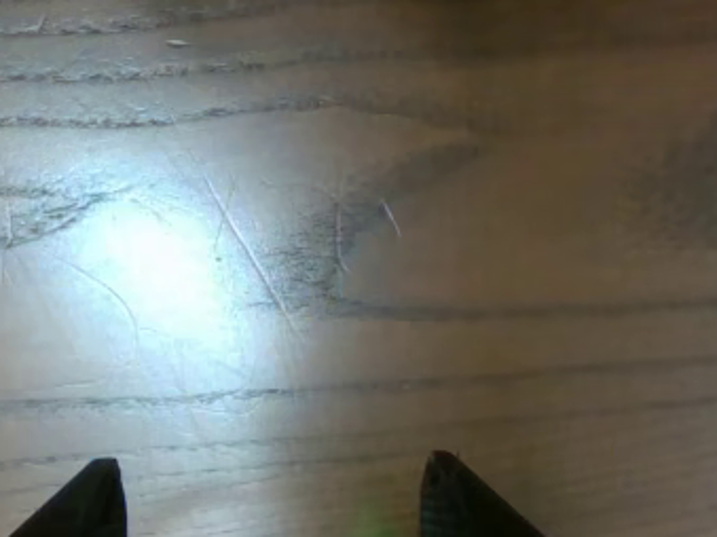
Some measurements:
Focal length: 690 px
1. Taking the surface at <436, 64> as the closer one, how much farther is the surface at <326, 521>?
about 2.8 inches
